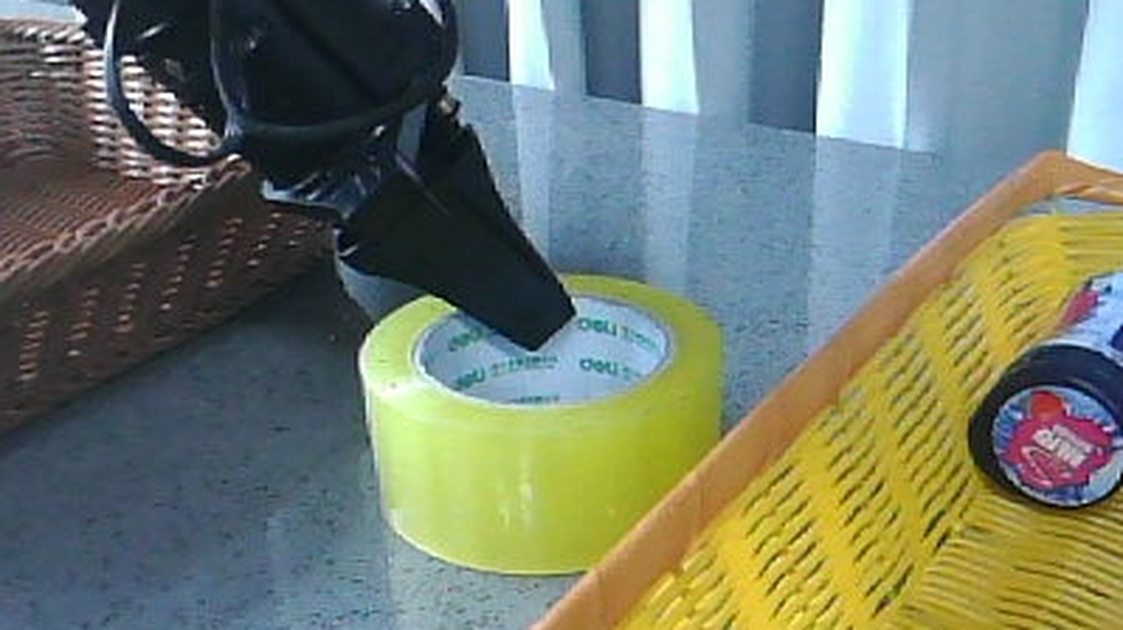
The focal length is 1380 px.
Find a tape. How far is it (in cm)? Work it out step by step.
Location: (519, 457)
Edge pixels: (375, 453), (717, 402)
Size in pixels = sqrt((717 - 375)**2 + (453 - 402)**2) = 346 px
Real size ~ 10.3 cm
Depth = focal length * real size / size in pixels = 1380 * 10.3 / 346 = 41.1 cm
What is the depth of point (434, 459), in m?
0.398
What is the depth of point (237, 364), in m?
0.507
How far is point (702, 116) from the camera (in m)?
0.743
